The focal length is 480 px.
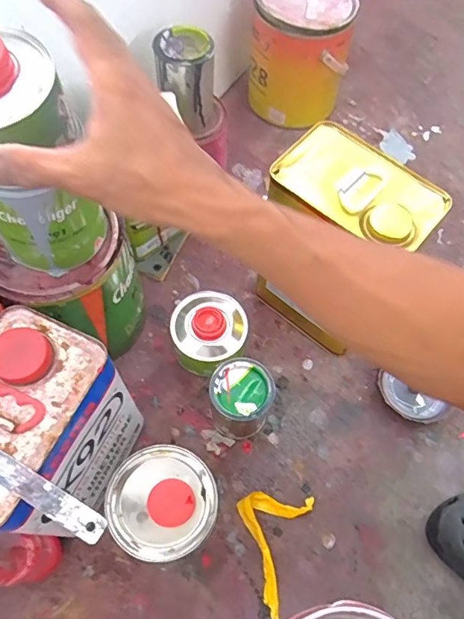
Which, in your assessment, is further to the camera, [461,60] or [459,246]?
[461,60]

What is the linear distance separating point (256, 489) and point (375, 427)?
18.1 centimetres

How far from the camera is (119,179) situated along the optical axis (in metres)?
0.309

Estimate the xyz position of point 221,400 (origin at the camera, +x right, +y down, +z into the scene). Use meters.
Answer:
(-0.012, 0.106, 0.546)

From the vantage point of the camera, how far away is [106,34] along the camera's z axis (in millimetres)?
324

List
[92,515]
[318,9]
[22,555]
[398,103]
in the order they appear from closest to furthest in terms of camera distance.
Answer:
[92,515]
[22,555]
[318,9]
[398,103]

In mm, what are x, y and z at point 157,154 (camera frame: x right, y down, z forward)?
(-47, -98, 316)

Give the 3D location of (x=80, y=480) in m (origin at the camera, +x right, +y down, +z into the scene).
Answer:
(-0.148, 0.168, 0.457)

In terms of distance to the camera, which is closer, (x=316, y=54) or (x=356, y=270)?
(x=356, y=270)

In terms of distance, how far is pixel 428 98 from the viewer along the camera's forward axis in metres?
0.930

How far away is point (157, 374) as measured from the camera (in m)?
0.663

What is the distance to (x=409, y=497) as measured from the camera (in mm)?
589

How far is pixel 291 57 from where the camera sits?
78.6 centimetres

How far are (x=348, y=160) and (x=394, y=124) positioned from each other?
0.460 meters

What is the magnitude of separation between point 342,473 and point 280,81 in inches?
24.99

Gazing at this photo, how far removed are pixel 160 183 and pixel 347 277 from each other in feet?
0.434

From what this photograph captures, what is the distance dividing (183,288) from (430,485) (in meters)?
0.439

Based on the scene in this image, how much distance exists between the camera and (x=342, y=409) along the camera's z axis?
64.2 centimetres

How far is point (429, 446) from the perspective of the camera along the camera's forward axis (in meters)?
0.617

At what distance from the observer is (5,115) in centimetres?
35.8

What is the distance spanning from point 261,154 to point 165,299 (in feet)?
1.078

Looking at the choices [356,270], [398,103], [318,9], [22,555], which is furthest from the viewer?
[398,103]
